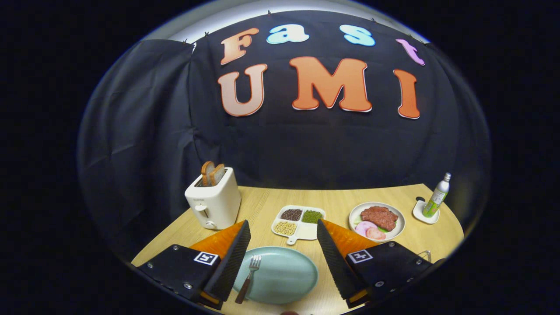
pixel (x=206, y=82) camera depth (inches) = 24.9
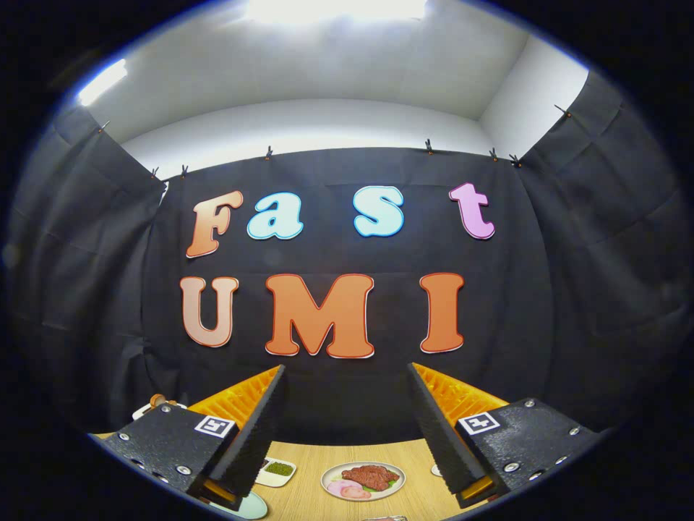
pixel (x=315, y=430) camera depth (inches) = 23.4
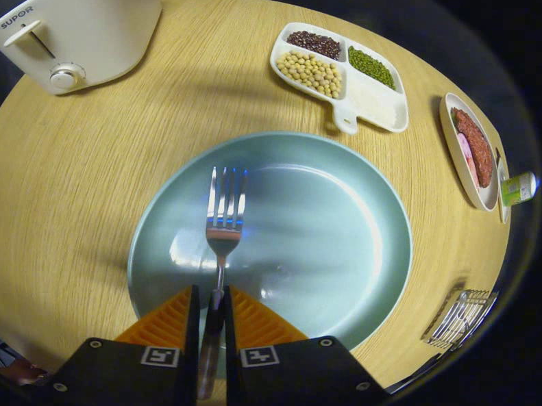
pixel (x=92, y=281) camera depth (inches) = 5.2
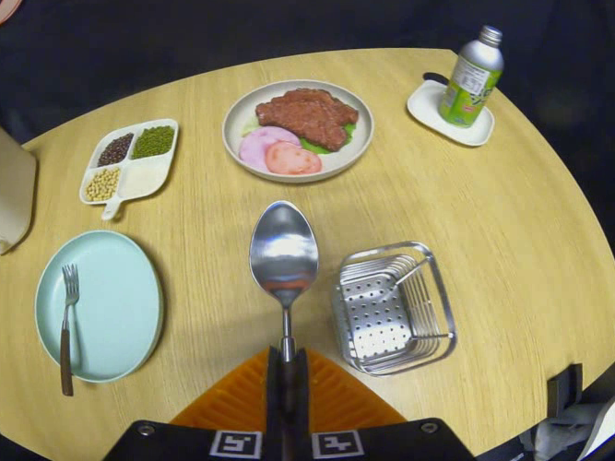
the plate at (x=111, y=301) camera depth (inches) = 11.6
